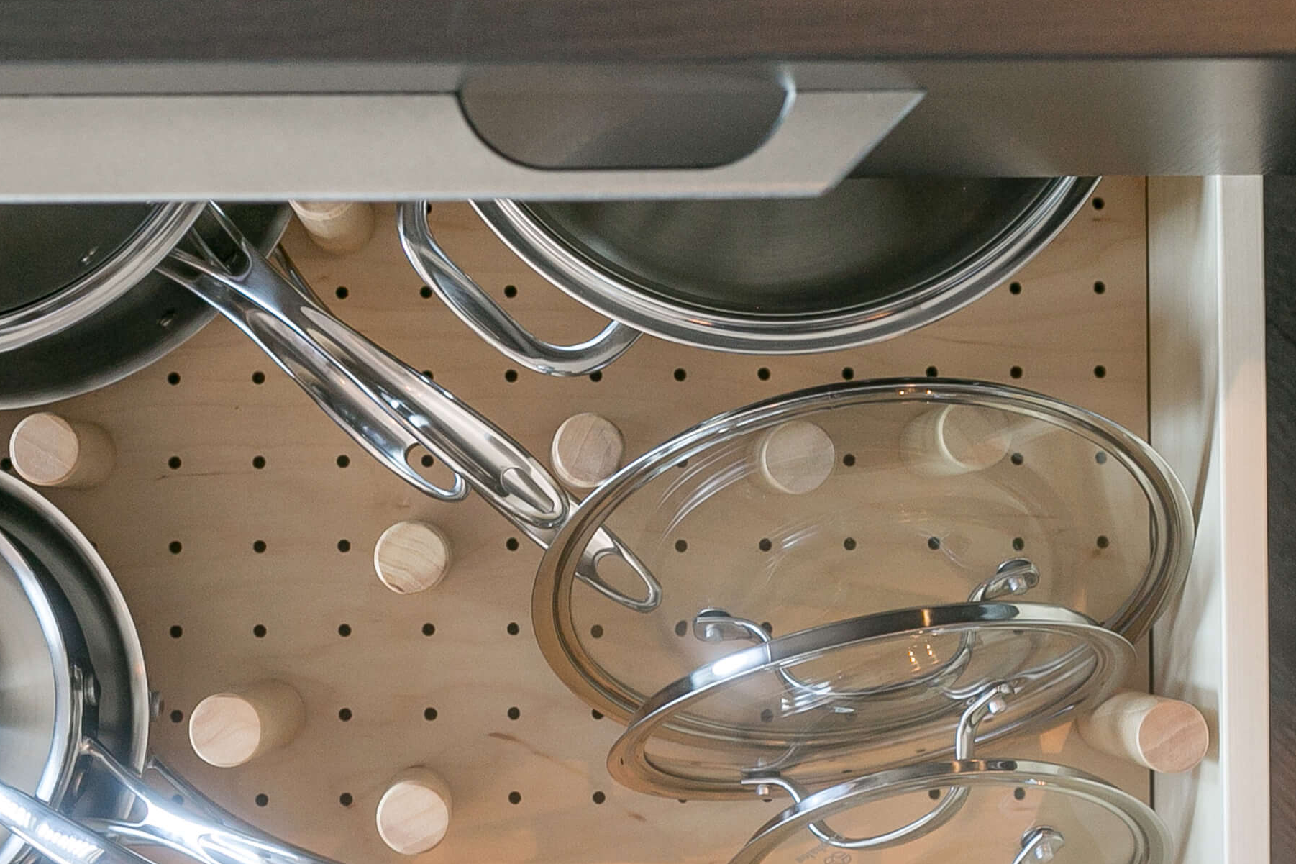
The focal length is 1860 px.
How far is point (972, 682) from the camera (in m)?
0.702
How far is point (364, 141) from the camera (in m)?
0.540
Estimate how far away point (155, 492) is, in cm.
81.1
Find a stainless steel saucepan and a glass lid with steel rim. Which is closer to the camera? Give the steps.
Stainless steel saucepan: pixel (16, 748), depth ≈ 74.9 cm
Glass lid with steel rim: pixel (861, 531), depth ≈ 67.9 cm
Comparison: 67.9 < 74.9
Closer: glass lid with steel rim
